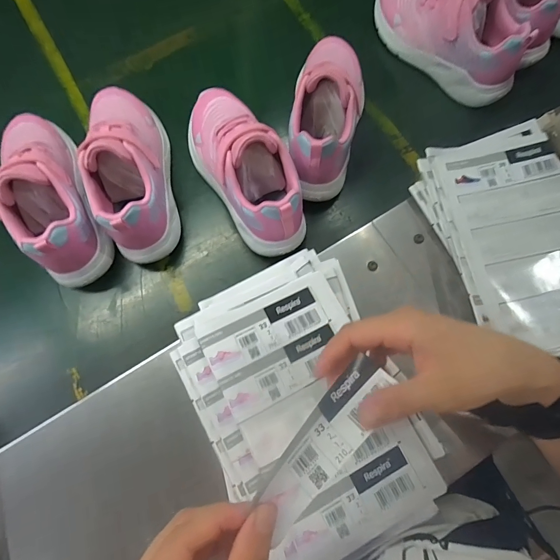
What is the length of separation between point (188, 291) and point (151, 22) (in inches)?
18.16

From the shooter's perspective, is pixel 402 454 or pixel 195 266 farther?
pixel 195 266

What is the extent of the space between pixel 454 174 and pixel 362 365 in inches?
11.43

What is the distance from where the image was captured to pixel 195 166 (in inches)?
17.86

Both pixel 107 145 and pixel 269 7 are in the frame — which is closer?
pixel 107 145

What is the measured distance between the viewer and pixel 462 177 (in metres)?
0.414

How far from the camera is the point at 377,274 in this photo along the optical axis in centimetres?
40.3

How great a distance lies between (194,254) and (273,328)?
149 millimetres

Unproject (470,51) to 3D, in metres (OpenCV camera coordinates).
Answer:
(0.237, -0.283, 0.437)

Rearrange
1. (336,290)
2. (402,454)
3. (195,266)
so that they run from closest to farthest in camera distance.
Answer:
(402,454) < (336,290) < (195,266)

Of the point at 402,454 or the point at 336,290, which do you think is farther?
the point at 336,290

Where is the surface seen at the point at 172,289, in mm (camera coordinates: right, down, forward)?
(-128, 12, 419)

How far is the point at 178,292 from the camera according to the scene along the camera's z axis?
41.9 cm

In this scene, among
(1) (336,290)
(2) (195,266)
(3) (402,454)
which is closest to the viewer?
(3) (402,454)

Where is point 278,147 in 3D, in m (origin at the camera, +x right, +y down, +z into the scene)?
(-0.001, -0.140, 0.372)

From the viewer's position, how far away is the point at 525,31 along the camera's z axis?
1.374ft

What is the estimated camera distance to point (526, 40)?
0.411m

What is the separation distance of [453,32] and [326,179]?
255 millimetres

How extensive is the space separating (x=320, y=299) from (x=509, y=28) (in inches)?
16.61

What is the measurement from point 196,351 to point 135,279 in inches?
5.49

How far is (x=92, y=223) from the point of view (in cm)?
39.5

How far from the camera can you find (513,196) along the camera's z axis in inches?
16.01

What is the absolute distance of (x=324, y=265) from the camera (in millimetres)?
394
